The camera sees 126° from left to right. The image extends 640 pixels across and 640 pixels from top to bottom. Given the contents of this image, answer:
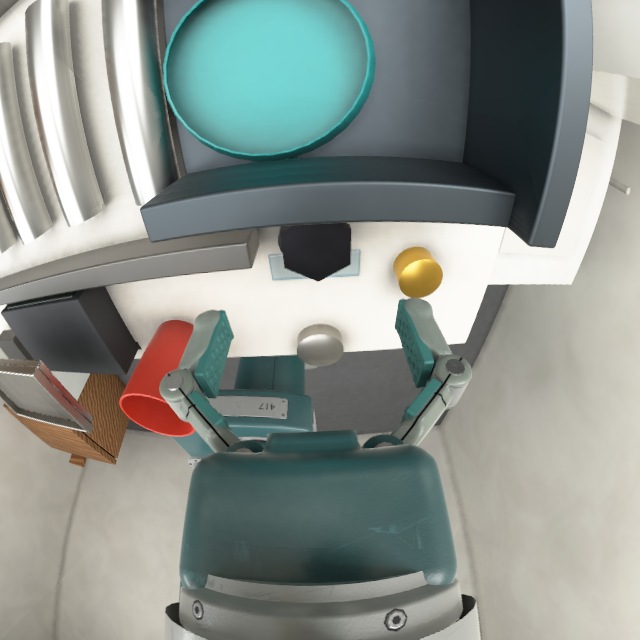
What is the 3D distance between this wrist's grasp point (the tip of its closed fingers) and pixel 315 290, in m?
0.121

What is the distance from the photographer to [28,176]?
12.6 centimetres

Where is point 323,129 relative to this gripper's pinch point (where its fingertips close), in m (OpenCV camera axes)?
(0.005, -0.108, 0.022)

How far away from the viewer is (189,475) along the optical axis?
2.022m

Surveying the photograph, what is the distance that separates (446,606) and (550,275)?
892mm

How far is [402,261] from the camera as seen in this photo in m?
0.210

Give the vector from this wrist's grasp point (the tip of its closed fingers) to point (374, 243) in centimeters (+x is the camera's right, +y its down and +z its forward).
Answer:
(4.4, -5.6, 9.1)

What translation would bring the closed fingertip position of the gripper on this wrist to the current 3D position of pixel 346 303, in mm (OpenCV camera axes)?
(26, -13, 129)

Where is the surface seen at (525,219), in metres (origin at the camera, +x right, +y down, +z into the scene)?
(0.096, -0.047, 0.106)

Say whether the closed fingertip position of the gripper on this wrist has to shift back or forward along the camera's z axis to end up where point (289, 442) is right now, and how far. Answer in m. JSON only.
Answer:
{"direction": "back", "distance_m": 0.057}

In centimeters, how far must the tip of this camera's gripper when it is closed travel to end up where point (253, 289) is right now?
12.9

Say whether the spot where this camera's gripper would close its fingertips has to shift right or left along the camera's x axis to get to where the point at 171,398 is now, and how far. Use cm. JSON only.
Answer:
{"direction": "left", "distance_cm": 4.4}

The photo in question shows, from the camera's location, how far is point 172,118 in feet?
0.458

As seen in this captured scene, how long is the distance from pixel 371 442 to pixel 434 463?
1.9 cm

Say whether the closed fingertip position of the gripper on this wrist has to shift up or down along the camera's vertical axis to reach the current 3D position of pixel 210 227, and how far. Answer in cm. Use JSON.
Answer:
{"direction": "up", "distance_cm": 4.0}

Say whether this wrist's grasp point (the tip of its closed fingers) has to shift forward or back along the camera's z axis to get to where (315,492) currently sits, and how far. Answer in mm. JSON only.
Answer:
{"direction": "back", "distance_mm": 70}

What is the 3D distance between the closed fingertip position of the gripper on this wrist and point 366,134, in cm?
11.6

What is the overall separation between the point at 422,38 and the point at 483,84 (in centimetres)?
4.4

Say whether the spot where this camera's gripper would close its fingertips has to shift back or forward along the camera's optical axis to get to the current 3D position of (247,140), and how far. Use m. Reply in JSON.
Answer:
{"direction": "forward", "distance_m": 0.024}

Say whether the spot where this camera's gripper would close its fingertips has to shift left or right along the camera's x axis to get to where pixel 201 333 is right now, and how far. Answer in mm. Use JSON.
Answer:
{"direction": "left", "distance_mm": 42}
